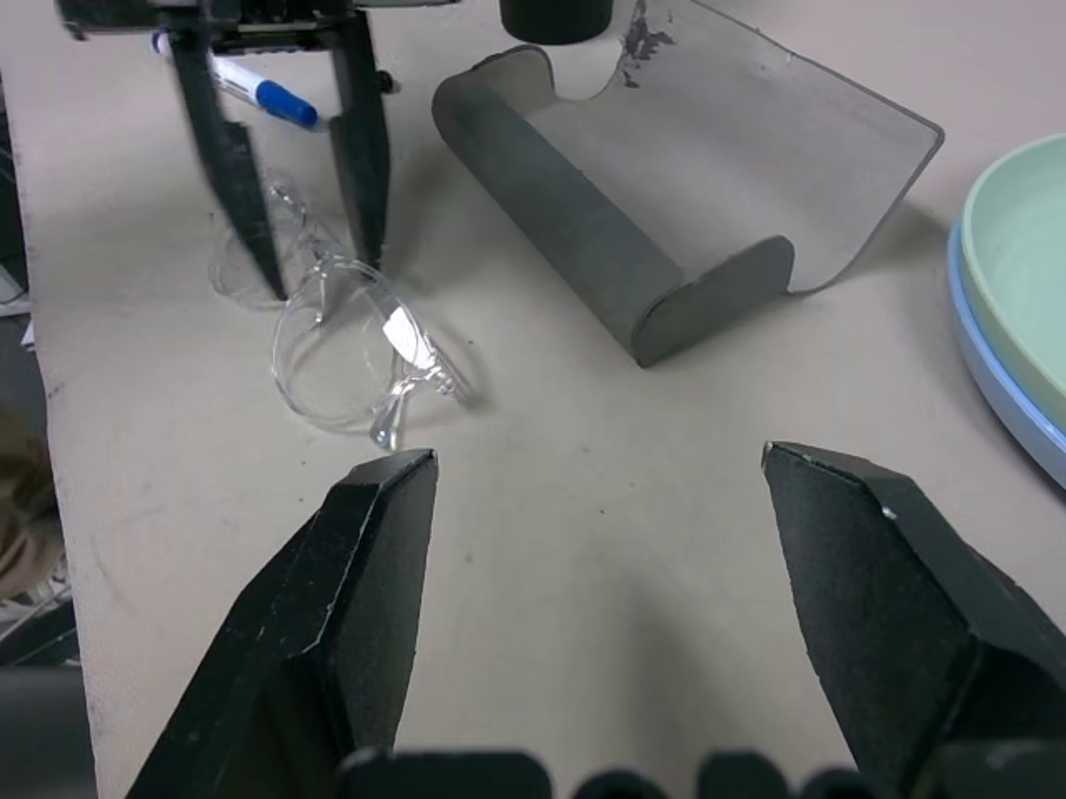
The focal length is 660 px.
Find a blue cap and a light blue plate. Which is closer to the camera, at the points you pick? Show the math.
Blue cap: pixel (275, 99), depth ~ 28.5 cm
Light blue plate: pixel (1041, 440), depth ~ 15.4 cm
Depths: 15.4 < 28.5
Closer: light blue plate
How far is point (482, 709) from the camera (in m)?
0.142
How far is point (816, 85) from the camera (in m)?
0.214
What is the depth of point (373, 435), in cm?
18.7
